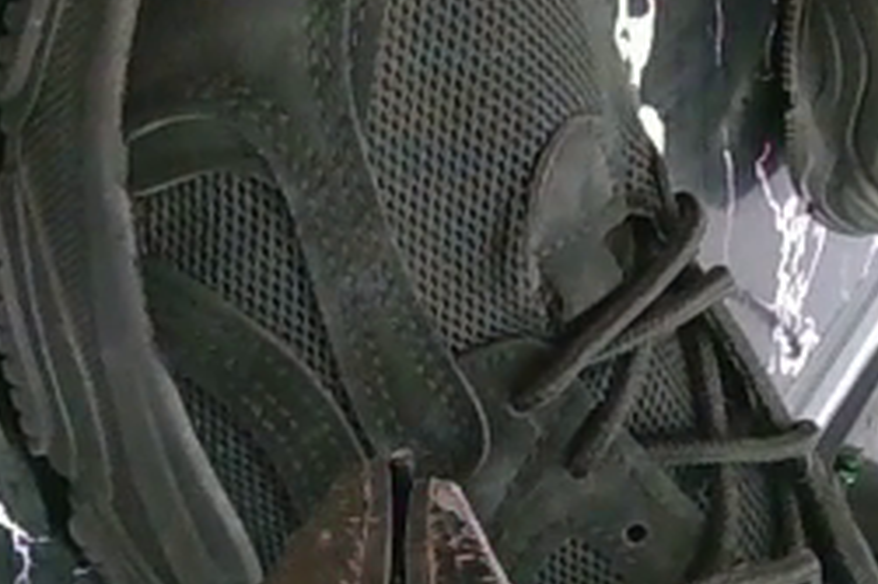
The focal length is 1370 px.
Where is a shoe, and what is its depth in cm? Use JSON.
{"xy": [337, 208], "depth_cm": 18.0}
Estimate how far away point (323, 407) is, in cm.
19.3
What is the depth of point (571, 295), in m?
0.199
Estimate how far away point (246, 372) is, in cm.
19.1
